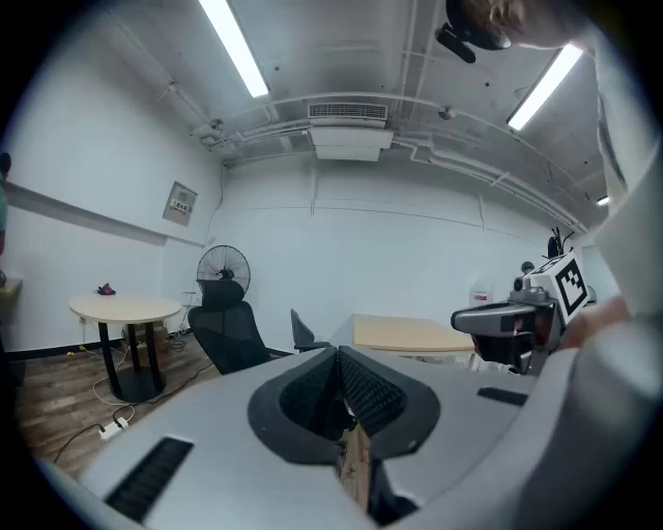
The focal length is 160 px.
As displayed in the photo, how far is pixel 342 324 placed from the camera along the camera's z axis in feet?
6.290

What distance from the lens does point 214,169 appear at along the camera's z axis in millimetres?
2076

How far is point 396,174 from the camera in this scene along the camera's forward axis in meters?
2.043

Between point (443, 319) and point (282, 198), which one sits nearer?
point (443, 319)

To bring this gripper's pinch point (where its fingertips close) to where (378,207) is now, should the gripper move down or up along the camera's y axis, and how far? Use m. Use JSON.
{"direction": "up", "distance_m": 0.864}

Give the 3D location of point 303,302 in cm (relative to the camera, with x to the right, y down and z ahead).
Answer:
(-40.7, 47.7, 200.5)

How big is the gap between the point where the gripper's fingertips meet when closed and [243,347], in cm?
92.5

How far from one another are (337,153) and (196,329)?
7.731ft

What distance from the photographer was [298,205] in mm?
2158

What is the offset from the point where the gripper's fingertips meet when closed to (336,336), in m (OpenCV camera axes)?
(0.020, 0.854, 1.801)

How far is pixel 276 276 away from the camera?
6.843ft

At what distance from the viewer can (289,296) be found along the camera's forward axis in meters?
2.035

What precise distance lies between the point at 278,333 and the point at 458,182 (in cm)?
356.4

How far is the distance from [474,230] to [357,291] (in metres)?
1.978

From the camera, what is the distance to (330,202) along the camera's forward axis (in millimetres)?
2107

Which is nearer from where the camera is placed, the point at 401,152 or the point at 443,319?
the point at 443,319

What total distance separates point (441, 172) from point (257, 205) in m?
2.978

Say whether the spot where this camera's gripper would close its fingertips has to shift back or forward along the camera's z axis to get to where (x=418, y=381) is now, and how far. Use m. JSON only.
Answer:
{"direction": "back", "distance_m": 0.049}

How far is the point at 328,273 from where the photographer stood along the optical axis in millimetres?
2003

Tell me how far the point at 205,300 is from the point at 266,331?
1.642 meters

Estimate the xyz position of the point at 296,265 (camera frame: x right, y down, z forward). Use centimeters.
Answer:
(-49.9, -1.5, 206.6)

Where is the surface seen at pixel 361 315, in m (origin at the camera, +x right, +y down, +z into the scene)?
(0.331, 0.596, 1.849)

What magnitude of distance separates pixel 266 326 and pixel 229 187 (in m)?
2.504

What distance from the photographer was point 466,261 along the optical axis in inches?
70.83
